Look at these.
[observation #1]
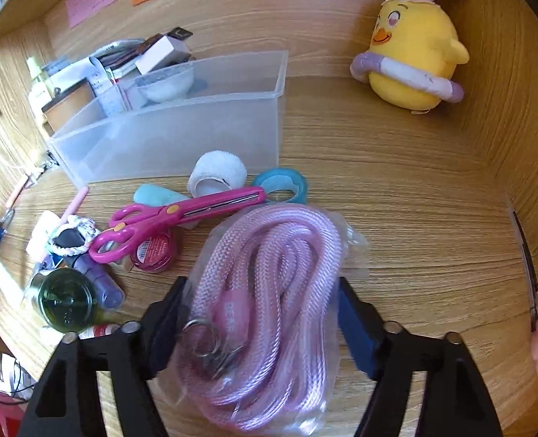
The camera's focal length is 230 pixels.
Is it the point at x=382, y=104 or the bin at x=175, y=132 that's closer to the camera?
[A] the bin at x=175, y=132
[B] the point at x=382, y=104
A
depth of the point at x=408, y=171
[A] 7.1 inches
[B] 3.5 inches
A
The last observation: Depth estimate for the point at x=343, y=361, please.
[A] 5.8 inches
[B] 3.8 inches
B
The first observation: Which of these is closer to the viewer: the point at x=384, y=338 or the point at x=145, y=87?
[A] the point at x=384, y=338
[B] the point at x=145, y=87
A
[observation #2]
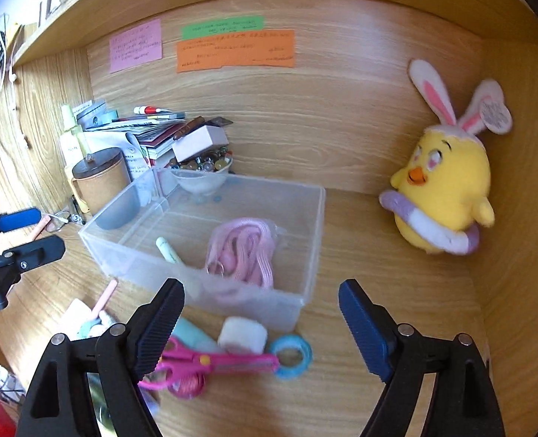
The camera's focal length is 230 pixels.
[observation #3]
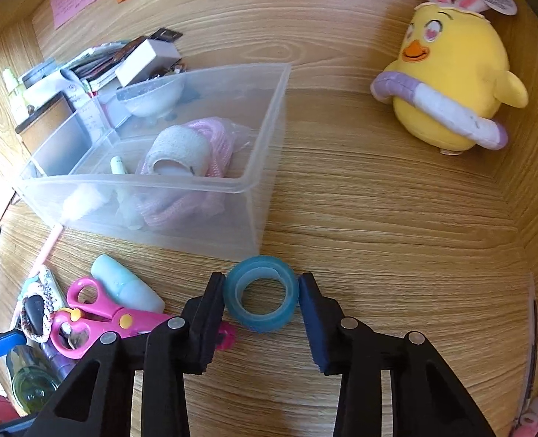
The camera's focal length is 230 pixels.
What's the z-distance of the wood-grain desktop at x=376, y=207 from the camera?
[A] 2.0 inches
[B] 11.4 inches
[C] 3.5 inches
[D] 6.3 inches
D
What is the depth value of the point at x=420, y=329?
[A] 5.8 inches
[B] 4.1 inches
B
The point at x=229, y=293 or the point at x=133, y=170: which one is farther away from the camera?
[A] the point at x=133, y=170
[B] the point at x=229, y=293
A
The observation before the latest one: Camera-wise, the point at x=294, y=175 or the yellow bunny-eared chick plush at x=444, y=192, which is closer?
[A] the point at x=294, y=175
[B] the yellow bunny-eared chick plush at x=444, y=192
B
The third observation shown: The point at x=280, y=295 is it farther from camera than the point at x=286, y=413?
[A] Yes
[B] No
A
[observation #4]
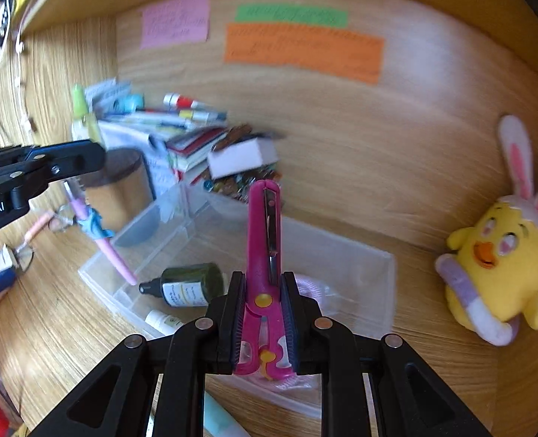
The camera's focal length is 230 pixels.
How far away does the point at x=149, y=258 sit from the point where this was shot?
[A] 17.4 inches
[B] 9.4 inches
B
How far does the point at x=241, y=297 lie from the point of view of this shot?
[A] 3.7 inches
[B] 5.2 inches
A
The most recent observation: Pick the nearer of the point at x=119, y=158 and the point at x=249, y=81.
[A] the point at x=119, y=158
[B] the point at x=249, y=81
A
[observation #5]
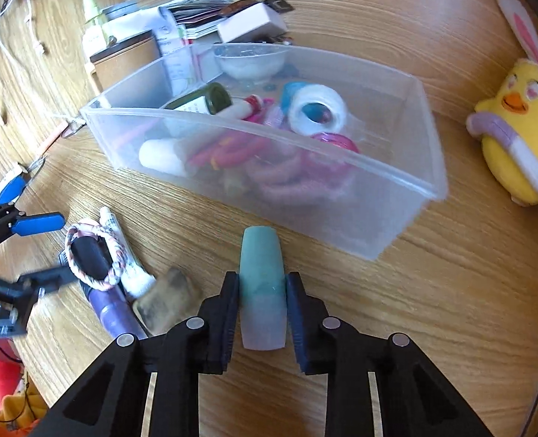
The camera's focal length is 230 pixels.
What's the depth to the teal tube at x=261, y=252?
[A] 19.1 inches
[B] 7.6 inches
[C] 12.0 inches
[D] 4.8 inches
D
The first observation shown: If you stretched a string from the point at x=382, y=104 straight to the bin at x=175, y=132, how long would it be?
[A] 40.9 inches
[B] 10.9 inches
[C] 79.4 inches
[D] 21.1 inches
B
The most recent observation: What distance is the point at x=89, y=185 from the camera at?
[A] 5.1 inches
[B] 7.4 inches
B
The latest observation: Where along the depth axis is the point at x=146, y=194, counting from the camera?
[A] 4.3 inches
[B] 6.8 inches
B
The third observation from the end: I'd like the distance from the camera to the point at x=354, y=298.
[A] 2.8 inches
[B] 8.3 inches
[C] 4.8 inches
C
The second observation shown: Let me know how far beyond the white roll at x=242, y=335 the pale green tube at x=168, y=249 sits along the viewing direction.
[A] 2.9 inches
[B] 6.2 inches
A
